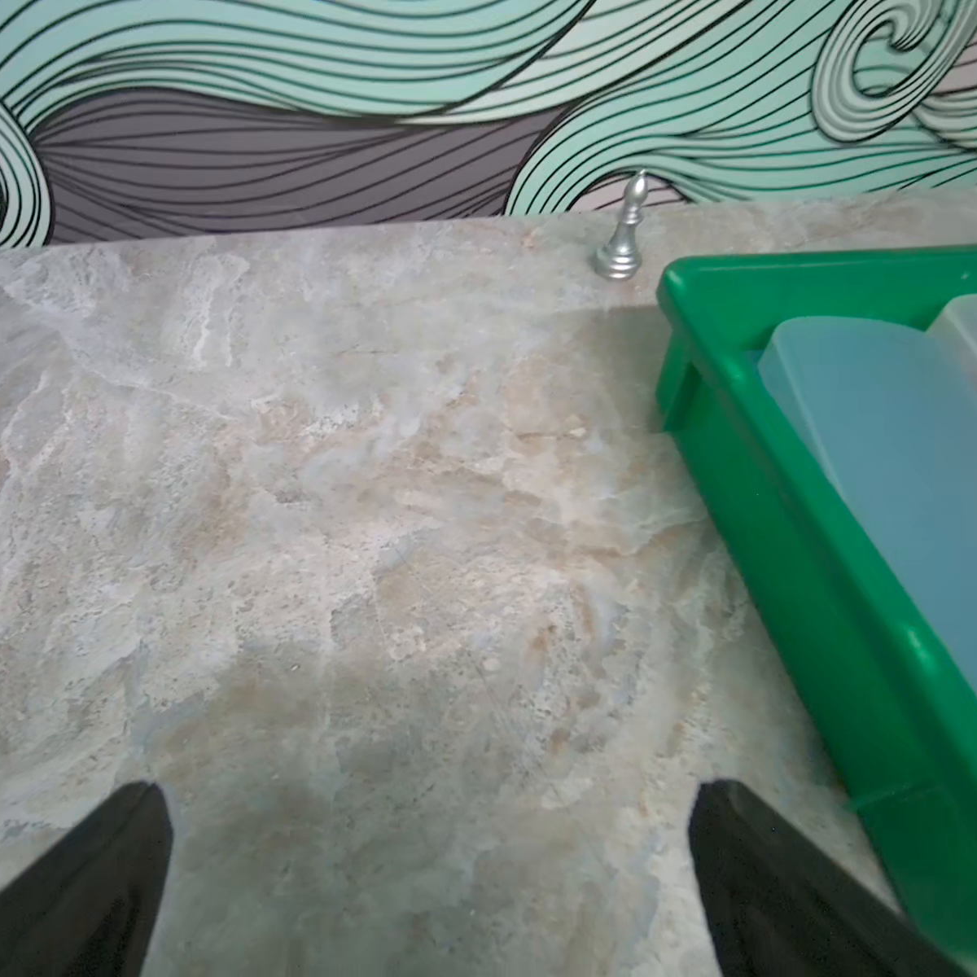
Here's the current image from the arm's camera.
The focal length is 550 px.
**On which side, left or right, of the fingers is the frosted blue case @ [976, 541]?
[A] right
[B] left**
A

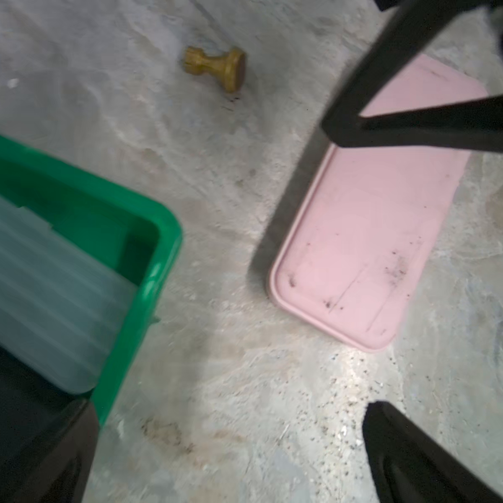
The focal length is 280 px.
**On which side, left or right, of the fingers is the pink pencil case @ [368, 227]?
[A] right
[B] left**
A

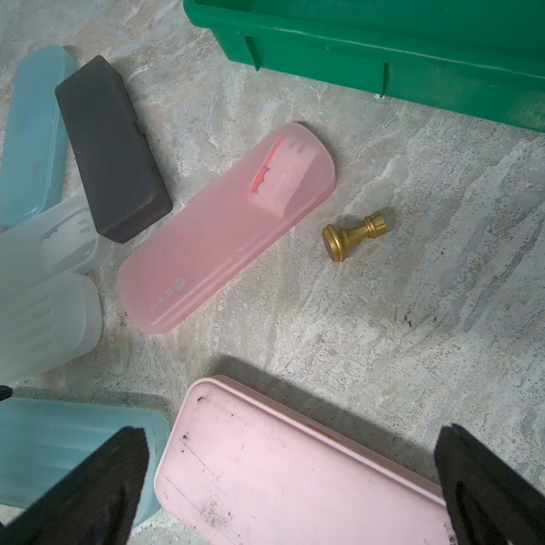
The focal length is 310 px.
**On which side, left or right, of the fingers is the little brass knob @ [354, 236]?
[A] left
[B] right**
B

